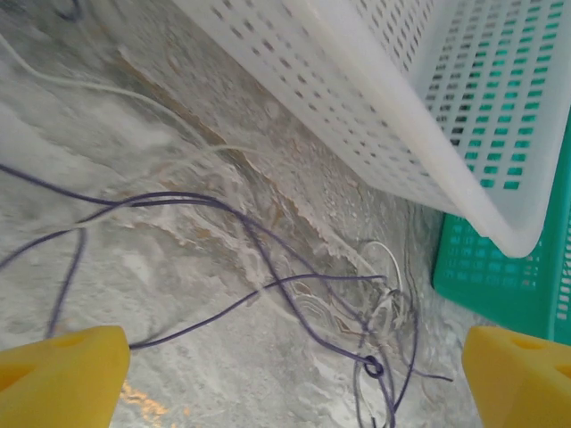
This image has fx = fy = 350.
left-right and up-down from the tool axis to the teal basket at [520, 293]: 16.6 cm right, 9.0 cm down
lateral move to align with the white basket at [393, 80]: 3.0 cm right
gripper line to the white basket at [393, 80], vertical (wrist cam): 6.3 cm up
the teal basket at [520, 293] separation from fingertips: 23.4 cm
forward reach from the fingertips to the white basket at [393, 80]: 4.6 cm
